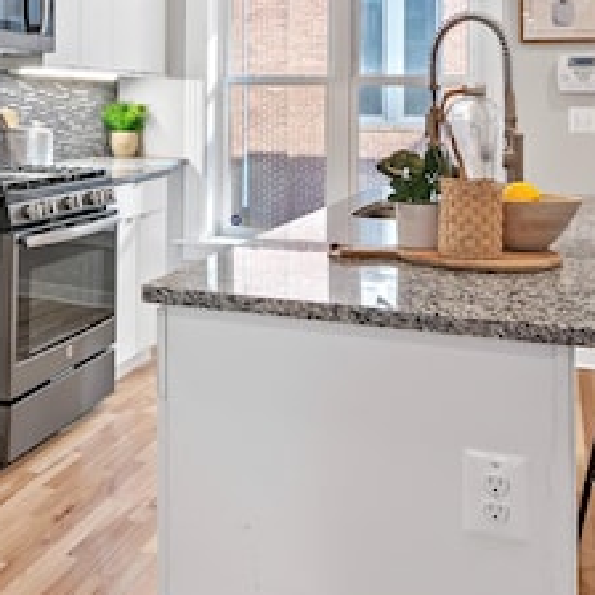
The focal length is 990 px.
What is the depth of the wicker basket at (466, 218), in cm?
168.5
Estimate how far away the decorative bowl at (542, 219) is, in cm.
173.3
